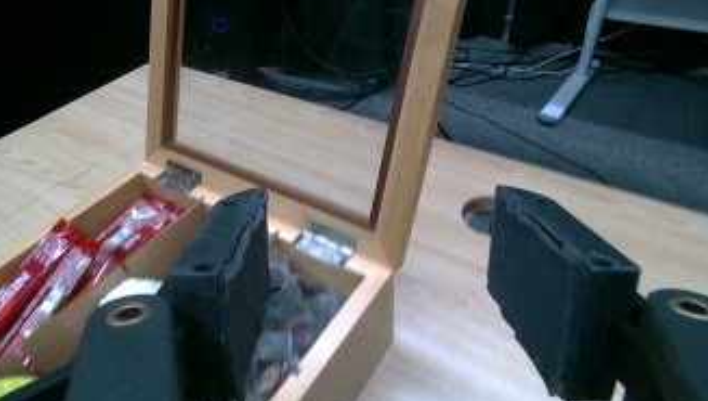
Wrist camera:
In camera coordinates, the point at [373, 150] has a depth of 10.9 in.
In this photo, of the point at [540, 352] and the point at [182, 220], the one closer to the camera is the point at [540, 352].
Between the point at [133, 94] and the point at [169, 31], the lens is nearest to the point at [169, 31].
